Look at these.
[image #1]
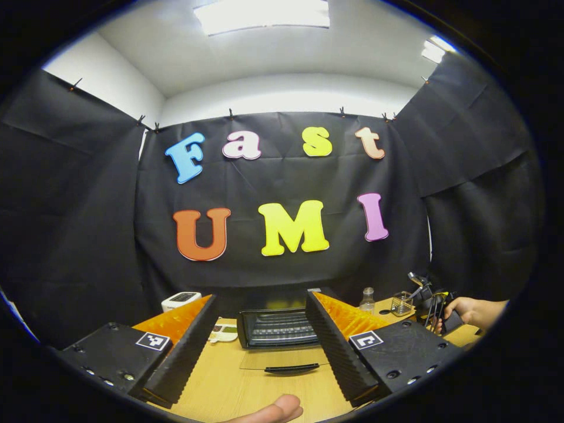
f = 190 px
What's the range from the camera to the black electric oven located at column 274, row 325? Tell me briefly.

The depth is 22.7 in.

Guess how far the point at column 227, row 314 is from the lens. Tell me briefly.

The depth is 29.7 in.

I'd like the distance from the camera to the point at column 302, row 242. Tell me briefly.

About 35.1 in.

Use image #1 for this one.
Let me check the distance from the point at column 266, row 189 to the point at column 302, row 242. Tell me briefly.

They're about 14.1 in apart.

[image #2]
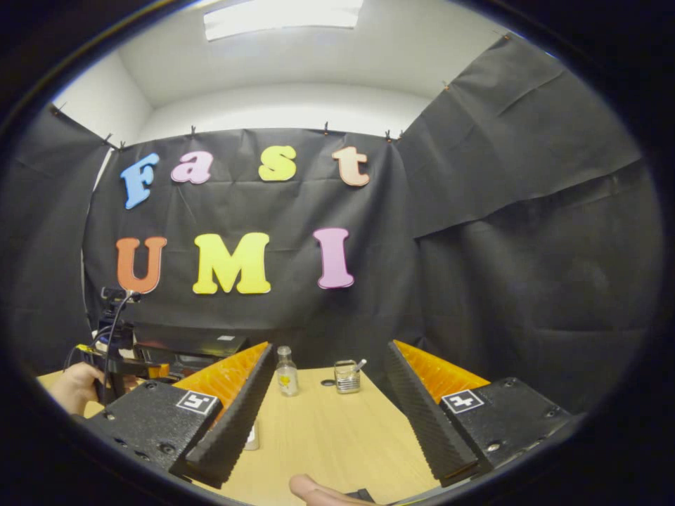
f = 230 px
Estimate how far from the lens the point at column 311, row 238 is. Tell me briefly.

Roughly 41.1 in.

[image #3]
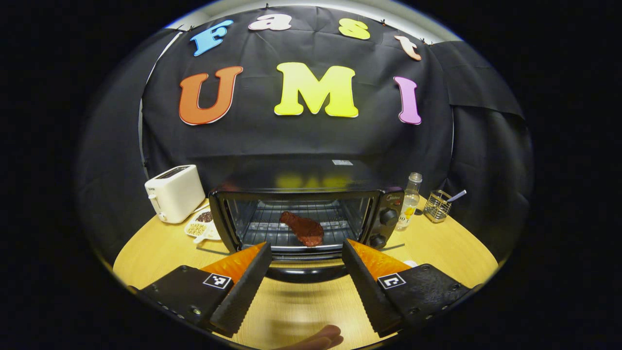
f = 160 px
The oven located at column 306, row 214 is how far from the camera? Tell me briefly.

15.7 in or so.

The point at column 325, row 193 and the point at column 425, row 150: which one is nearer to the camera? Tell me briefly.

The point at column 325, row 193 sits closer.

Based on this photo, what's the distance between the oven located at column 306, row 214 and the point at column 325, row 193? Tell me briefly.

roughly 8.1 in

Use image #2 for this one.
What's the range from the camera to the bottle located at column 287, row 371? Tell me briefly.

I'd estimate 22.8 in.

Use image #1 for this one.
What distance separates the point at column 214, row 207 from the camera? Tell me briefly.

Depth: 35.8 in.

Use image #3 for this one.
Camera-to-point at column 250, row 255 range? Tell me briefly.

Roughly 4.4 in from the viewpoint.

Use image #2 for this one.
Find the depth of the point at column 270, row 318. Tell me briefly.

Maybe 35.9 in.

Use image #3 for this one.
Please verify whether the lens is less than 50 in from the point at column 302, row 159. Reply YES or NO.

YES

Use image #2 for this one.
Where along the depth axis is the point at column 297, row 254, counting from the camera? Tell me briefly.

The point at column 297, row 254 sits about 39.7 in away.

